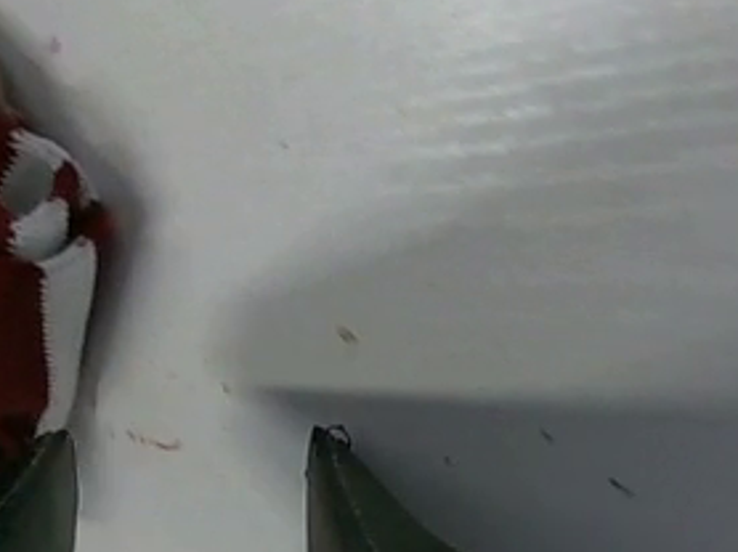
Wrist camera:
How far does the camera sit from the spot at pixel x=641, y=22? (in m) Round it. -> Its depth is about 0.11 meters.
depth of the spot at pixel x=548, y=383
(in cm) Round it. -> Roughly 12 centimeters.
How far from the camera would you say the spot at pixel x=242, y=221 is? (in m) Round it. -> 0.15 meters, roughly.
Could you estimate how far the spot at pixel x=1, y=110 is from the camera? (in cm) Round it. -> Around 16 centimeters.
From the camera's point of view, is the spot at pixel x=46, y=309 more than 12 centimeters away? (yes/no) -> Yes.
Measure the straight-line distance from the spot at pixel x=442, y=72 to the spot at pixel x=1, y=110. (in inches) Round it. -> About 3 inches apart.
